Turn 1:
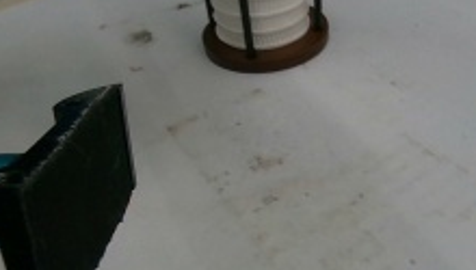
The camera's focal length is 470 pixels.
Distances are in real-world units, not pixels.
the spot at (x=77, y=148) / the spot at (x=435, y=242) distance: 0.198 m
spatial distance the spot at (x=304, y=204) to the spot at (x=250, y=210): 0.030 m
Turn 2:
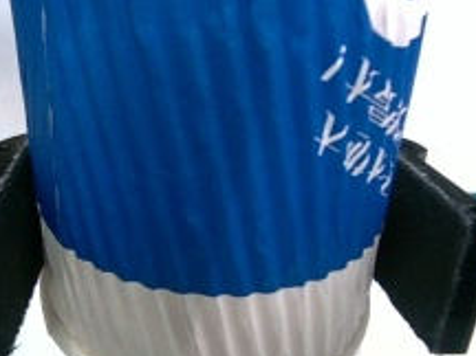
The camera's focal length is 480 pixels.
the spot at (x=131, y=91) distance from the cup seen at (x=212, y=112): 0.011 m
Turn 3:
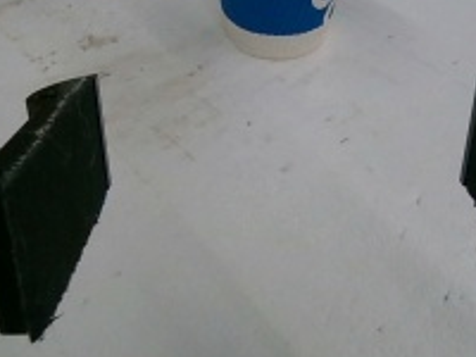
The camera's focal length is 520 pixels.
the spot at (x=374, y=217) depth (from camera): 0.206 m
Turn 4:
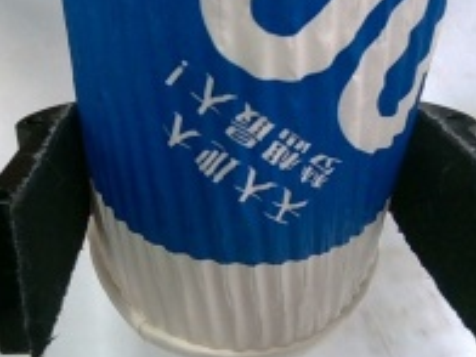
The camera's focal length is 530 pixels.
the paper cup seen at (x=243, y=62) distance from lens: 0.071 m
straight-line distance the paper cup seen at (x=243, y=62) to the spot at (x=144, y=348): 0.142 m
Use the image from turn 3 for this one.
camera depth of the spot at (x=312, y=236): 0.201 m
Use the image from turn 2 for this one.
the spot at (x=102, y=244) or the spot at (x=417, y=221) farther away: the spot at (x=417, y=221)
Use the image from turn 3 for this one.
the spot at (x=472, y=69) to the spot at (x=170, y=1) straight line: 0.178 m
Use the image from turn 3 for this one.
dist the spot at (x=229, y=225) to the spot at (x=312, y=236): 0.033 m
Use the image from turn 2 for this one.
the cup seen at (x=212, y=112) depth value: 0.064 m
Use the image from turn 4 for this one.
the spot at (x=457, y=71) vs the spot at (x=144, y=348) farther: the spot at (x=457, y=71)
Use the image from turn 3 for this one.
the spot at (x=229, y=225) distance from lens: 0.205 m
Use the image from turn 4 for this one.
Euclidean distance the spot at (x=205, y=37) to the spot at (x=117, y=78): 0.016 m
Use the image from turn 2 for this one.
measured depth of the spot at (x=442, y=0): 0.400 m
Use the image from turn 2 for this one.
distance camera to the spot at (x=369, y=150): 0.077 m
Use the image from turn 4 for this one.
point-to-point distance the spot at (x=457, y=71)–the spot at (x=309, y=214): 0.246 m
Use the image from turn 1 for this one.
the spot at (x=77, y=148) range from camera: 0.086 m
